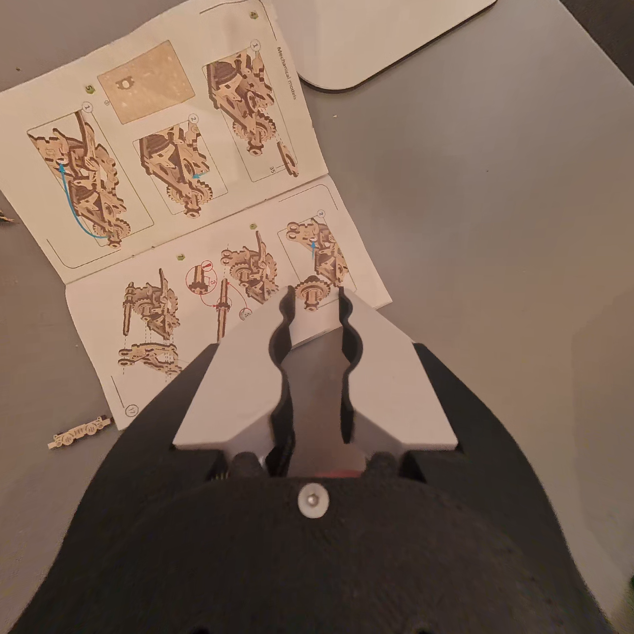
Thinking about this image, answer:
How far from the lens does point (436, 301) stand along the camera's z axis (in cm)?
15.7

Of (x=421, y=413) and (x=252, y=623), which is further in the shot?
(x=421, y=413)

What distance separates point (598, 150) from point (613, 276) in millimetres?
83

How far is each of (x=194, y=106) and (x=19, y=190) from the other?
0.106 metres

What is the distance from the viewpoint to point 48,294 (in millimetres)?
150

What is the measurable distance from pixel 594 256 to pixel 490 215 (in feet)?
0.222

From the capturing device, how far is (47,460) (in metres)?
0.140

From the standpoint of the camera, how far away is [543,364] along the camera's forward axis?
154 mm

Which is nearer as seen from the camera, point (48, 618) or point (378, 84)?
point (48, 618)

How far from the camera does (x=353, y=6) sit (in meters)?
0.175

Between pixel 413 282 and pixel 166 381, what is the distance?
15.1 centimetres

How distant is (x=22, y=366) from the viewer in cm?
14.5

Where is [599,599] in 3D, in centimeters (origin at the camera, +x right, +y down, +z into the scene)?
(14.9, 14.9, 14.0)

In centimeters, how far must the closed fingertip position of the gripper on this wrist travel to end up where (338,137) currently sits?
10.0

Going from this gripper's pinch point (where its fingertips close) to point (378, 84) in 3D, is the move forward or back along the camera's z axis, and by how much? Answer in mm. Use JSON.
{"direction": "forward", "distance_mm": 20}

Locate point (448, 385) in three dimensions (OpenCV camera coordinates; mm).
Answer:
(39, 20, 79)

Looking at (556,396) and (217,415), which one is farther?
(556,396)

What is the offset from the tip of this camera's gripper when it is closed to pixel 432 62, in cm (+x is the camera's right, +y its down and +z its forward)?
(7.6, -15.3, 2.3)

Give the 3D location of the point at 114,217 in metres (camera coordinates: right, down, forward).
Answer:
(-0.115, -0.057, 0.151)

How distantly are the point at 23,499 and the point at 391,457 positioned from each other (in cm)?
19.6

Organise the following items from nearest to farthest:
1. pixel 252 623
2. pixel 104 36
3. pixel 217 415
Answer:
1. pixel 252 623
2. pixel 217 415
3. pixel 104 36

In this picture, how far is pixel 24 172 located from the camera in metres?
0.143

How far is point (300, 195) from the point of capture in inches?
6.33

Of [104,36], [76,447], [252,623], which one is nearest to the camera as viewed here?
[252,623]

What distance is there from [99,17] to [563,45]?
12.10 inches

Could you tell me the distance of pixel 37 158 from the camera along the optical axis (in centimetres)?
14.3

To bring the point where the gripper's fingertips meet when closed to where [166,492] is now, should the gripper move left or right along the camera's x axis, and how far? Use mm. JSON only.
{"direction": "left", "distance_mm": 31}
